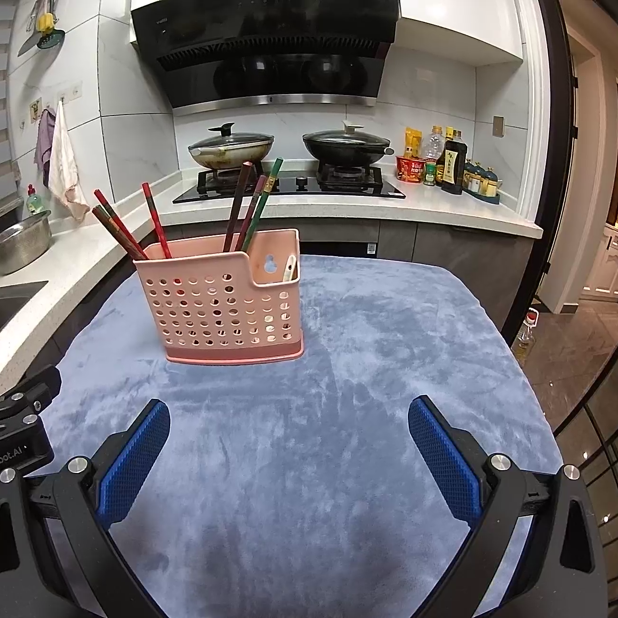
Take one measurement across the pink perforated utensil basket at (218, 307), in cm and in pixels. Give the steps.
Actual size ≈ 16.0 cm
Edge pixels: (215, 236), (227, 364)
Size in the image = √((227 − 215)² + (364 − 236)²) = 129 px
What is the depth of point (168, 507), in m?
0.21
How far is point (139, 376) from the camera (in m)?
0.35
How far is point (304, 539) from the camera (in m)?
0.19
